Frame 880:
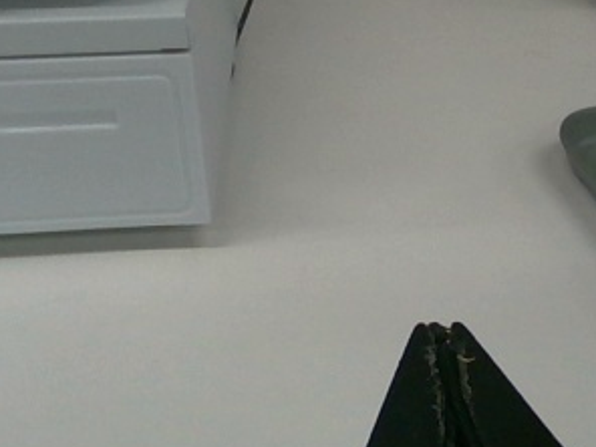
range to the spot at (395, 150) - 44.3 centimeters
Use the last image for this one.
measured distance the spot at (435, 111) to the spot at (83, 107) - 22.7 centimeters
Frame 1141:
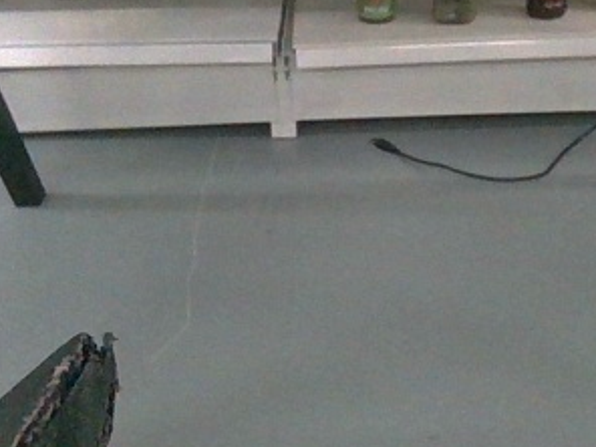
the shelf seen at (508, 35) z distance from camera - 123.5 centimeters
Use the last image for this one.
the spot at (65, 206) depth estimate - 120.9 centimeters
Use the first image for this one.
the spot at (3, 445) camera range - 28.5 centimeters
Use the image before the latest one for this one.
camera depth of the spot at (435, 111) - 47.9 centimeters
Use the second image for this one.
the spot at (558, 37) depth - 122.7 centimeters
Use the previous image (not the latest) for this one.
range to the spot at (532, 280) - 34.2 centimeters
